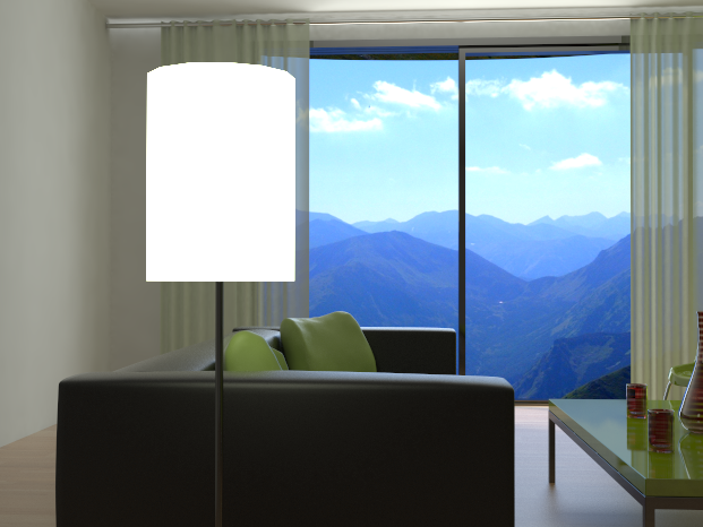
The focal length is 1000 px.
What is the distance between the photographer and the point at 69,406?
2208mm

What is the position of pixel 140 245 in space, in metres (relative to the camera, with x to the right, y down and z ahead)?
(-1.46, -0.12, 6.91)

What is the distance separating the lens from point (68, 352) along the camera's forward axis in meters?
6.04

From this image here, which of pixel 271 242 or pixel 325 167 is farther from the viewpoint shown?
pixel 325 167

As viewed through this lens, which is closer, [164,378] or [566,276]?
[164,378]

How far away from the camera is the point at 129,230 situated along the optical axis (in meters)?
6.92

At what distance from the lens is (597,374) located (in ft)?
41.6

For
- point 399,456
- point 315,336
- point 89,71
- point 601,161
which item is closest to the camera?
point 399,456

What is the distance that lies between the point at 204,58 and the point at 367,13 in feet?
3.74

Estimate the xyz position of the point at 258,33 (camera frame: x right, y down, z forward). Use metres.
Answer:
(-0.62, -1.55, 6.74)

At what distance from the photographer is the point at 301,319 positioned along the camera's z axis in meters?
4.33

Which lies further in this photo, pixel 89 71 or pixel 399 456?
pixel 89 71

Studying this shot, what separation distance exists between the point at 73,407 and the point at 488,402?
2.99ft

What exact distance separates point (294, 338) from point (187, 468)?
6.61 feet

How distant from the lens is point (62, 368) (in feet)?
19.5

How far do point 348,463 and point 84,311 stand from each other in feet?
14.8

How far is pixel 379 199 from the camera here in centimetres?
1298

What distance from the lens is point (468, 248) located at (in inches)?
511

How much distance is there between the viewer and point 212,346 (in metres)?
3.31

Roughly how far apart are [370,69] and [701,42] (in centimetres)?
679

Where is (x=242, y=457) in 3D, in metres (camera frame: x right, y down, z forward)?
(-0.24, 0.42, 2.18)

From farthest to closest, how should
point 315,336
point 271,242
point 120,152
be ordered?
point 120,152 > point 315,336 > point 271,242

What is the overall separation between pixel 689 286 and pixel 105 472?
5.18 meters
